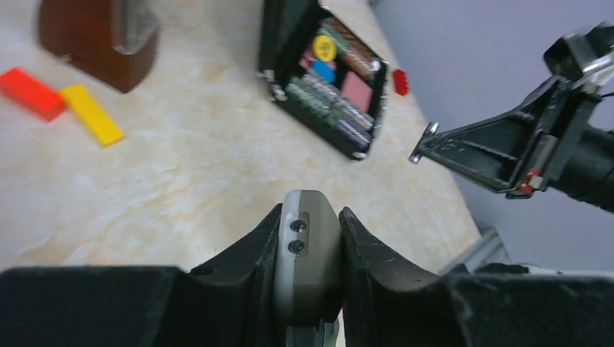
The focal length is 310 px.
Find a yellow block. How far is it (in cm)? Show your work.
Location: (90, 113)
Endpoints: (69, 87), (114, 141)
Size in the image = sqrt((114 - 69)^2 + (141 - 87)^2) = 70 px
True size: about 7.6 cm
Depth = focal length * true size / size in the image = 310 * 7.6 / 70 = 33.7 cm
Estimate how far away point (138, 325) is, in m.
0.03
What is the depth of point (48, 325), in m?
0.03
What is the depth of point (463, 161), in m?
0.27
